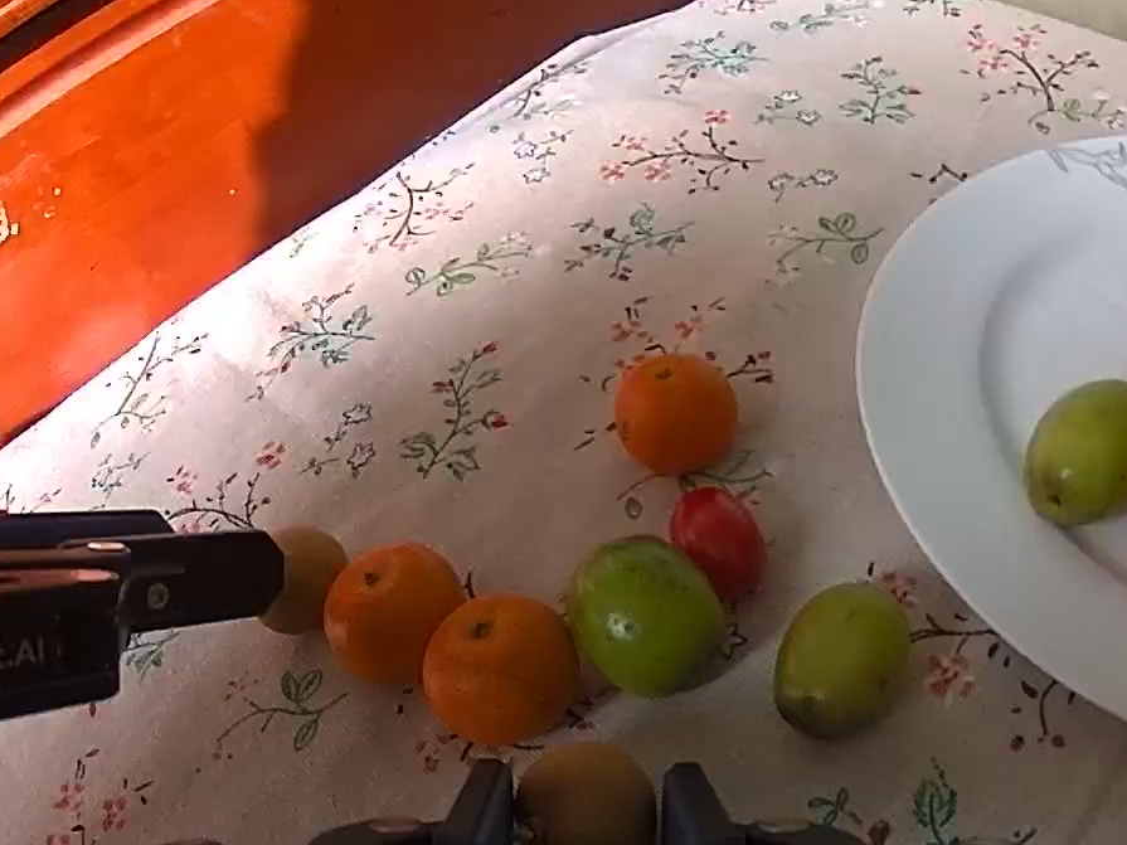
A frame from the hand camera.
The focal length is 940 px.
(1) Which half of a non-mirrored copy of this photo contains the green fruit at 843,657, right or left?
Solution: Right
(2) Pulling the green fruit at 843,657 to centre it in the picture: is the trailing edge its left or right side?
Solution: Right
